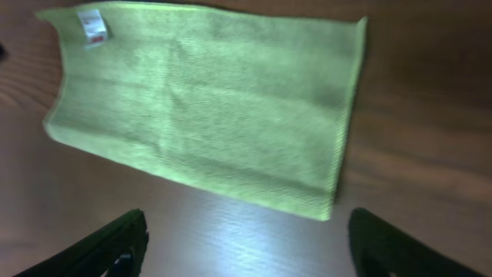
Is the green cloth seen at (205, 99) to the gripper's left or to its right? Reply in plain English.
The lateral correction needed for the green cloth is to the left.
camera image wise should i go up or down to be aiming at the small white tag
Reply in plain English.
In the gripper's camera frame, the direction toward the small white tag is up.
In the direction the gripper is pointing, how far off is the green cloth? Reply in plain English.
Measured along the approach axis, the fingertips are short of the green cloth by 151 mm.
